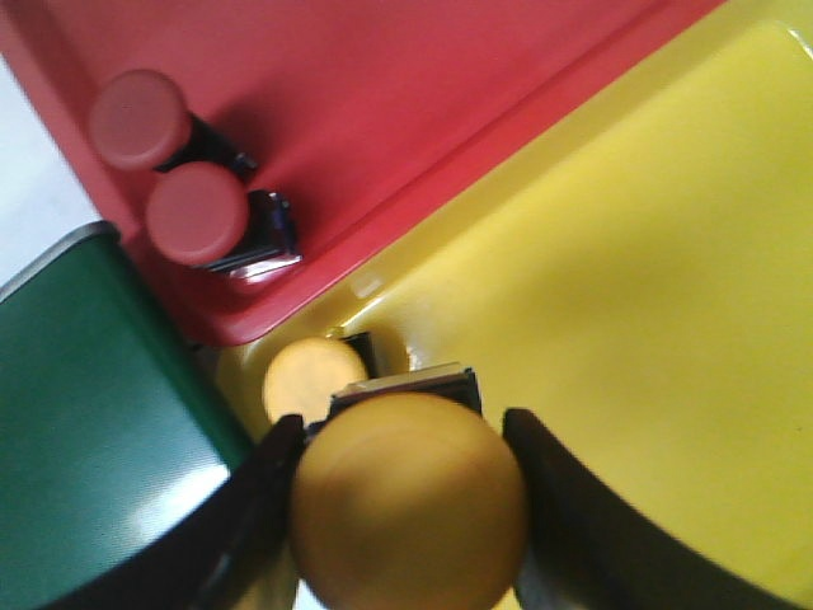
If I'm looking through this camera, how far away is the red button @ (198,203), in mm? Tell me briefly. Maybe 230mm.
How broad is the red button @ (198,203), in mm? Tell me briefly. My estimate is 39mm.
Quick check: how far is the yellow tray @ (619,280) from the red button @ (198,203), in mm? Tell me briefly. 185mm or so.
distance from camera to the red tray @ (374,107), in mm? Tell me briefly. It's roughly 304mm from the lens.
